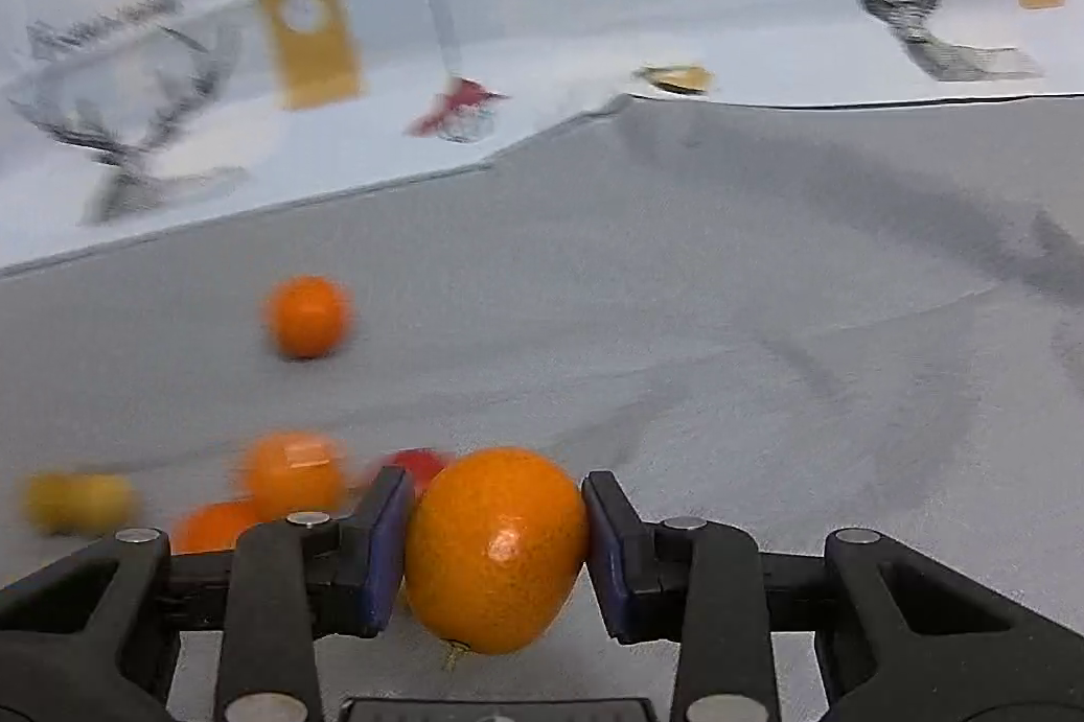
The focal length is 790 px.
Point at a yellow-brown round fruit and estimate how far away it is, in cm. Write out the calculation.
Pixel: (497, 534)
Endpoints: (413, 514), (573, 581)
Apparent span = sqrt((573 - 413)^2 + (581 - 514)^2) = 173 px
Physical span: about 2.8 cm
Distance = focal length * physical span / apparent span = 790 * 2.8 / 173 = 12.8 cm
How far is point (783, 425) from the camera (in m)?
0.264
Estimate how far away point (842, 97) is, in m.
0.467
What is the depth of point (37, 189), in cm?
53.6
